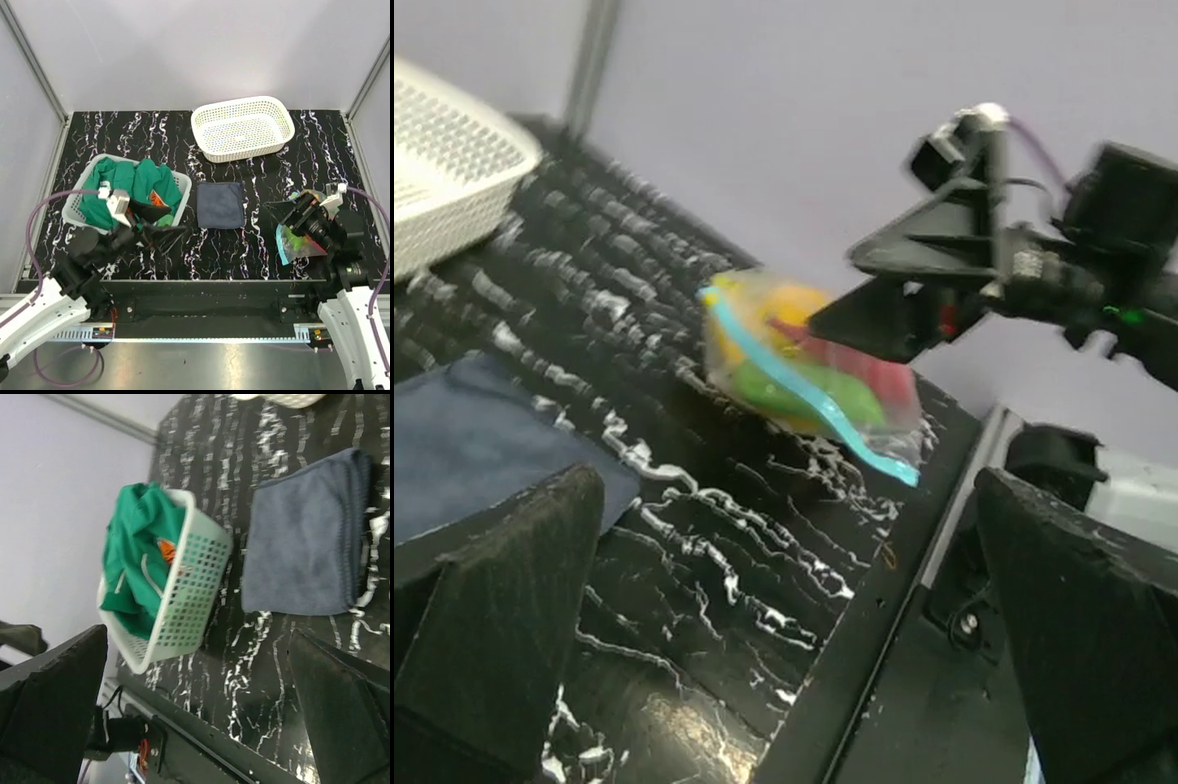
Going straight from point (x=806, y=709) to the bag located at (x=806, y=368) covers 241 millimeters.
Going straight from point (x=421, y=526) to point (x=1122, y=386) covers 745 millimeters.
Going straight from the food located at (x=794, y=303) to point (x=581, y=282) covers 226 millimeters.
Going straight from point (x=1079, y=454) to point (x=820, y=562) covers 220 millimeters.
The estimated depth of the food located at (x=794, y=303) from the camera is 564 millimeters.
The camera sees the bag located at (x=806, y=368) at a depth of 498 millimeters.
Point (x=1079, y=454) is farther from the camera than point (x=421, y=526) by 134 millimeters.
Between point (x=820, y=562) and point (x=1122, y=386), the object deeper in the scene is point (x=1122, y=386).
